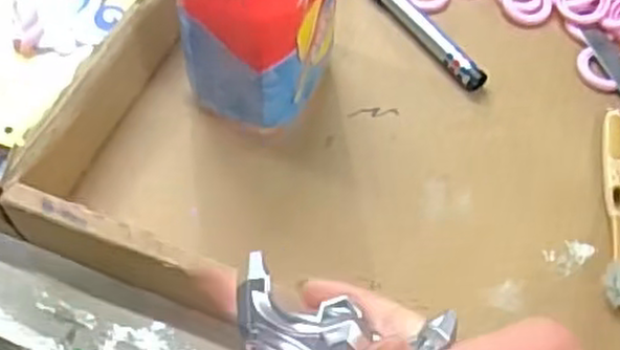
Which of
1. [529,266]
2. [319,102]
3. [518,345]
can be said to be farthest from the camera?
[319,102]

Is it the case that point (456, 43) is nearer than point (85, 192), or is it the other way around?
point (85, 192)

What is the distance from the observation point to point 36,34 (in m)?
0.47

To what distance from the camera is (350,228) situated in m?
0.46

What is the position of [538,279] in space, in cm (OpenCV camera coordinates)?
(13.3, 6.0, 43.5)

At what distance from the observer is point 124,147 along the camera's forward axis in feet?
1.56

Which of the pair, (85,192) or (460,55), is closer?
(85,192)

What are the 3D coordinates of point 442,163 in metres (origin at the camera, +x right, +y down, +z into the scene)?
(0.083, -0.007, 0.473)

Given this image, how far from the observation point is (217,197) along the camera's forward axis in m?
0.46

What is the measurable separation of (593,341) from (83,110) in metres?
0.31

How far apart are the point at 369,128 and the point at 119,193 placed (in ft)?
0.52

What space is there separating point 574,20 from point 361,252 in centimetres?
23.4

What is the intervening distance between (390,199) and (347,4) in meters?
0.15

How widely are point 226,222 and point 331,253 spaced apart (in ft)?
0.21

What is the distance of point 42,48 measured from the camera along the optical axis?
464mm

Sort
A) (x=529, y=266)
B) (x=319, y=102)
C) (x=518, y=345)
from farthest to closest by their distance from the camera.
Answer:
(x=319, y=102) → (x=529, y=266) → (x=518, y=345)

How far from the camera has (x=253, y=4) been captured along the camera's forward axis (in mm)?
385

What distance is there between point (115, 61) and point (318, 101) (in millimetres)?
128

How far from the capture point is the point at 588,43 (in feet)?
1.72

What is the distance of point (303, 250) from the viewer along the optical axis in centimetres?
45.0

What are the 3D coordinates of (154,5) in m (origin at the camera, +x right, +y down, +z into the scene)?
(-0.094, -0.102, 0.474)

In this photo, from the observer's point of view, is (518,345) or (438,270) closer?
(518,345)

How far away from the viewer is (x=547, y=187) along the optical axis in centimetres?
46.7
